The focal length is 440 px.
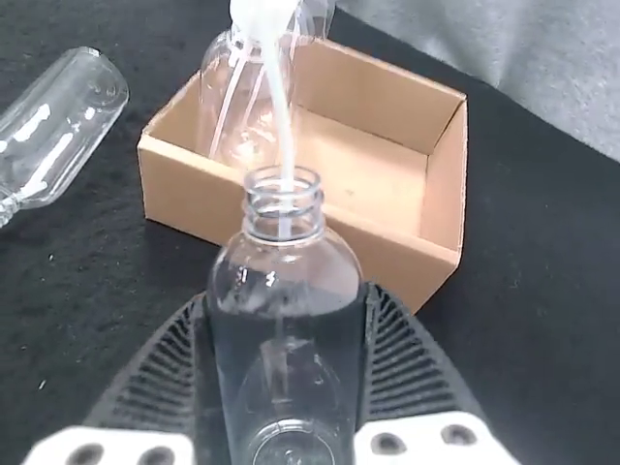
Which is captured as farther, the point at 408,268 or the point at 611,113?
the point at 611,113

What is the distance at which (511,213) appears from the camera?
0.993 ft

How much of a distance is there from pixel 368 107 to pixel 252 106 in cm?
13.6

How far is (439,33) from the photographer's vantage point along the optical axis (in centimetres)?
42.0

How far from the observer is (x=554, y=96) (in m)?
0.403

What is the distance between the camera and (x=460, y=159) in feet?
0.815

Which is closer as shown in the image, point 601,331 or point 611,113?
point 601,331

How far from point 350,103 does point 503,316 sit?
173 millimetres

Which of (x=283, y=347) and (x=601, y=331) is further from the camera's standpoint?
(x=601, y=331)

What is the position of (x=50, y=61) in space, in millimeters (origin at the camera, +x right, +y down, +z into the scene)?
(-167, -109, 291)

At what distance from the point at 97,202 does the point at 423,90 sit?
0.213 m

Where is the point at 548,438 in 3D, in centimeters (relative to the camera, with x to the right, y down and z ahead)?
(11.5, 10.0, 20.8)

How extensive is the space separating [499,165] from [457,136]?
0.083m

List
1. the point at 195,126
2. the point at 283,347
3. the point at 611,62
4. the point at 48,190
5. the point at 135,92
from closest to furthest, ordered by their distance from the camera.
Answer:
the point at 283,347 → the point at 48,190 → the point at 195,126 → the point at 135,92 → the point at 611,62

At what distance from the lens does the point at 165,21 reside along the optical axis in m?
0.350

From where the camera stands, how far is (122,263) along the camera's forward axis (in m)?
0.214

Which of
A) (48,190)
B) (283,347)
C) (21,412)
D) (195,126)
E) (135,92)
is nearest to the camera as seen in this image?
(283,347)

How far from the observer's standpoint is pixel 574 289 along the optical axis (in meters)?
0.271

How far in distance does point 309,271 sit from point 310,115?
0.229 metres

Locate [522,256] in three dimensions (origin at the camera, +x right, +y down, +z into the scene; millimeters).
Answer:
(138, 18, 279)

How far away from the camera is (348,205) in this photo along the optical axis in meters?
0.268

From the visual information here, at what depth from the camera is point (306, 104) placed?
324 mm

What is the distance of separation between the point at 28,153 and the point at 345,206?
166 millimetres
